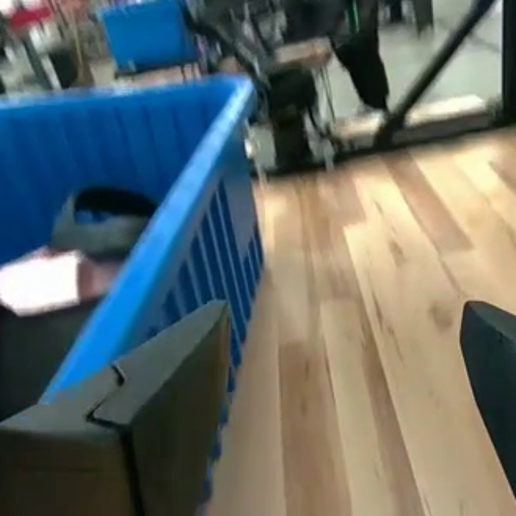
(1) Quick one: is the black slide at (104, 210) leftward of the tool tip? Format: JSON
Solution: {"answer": true}
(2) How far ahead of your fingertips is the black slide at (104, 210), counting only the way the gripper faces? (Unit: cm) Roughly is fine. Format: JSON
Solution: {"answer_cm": 38}
